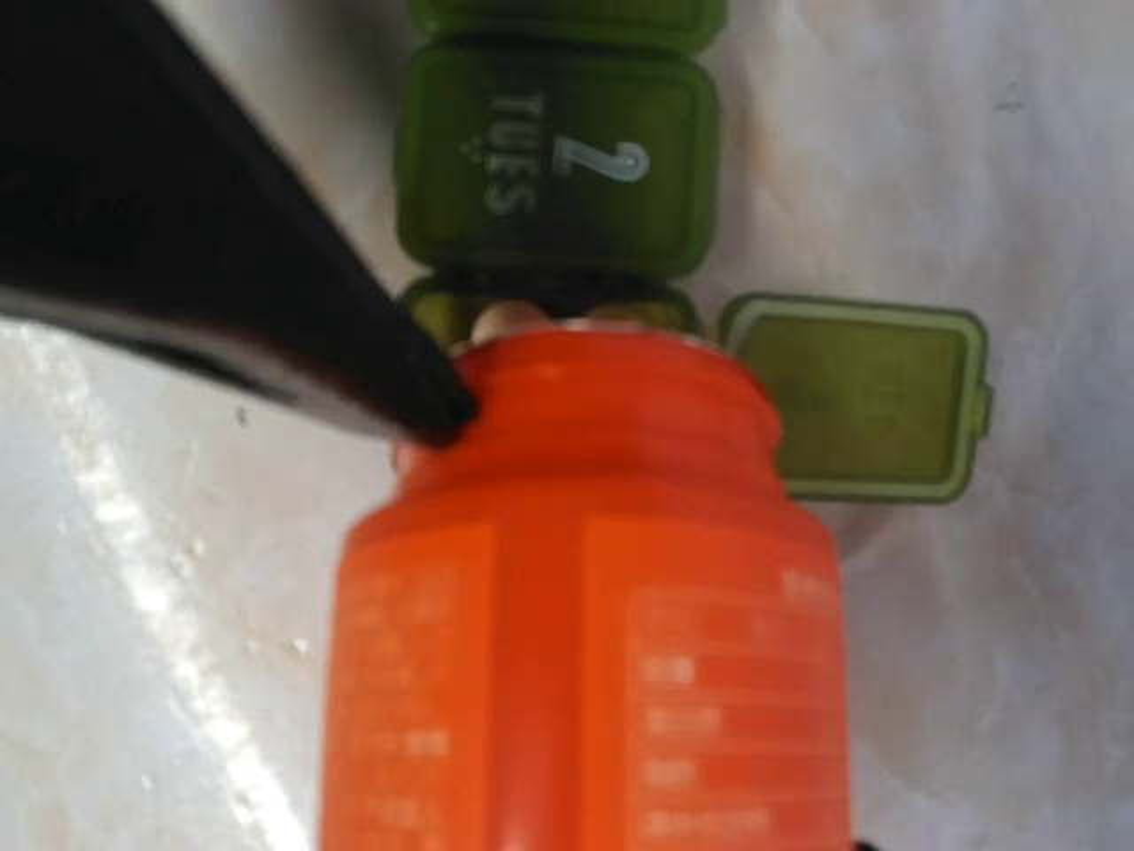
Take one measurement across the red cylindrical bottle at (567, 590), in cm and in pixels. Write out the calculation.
Real span ≈ 4.4 cm
Edges: (339, 590), (837, 590)
Span in the image = 837 - 339 = 498 px
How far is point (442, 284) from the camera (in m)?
0.113
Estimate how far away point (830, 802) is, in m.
0.071
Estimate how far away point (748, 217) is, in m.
0.140
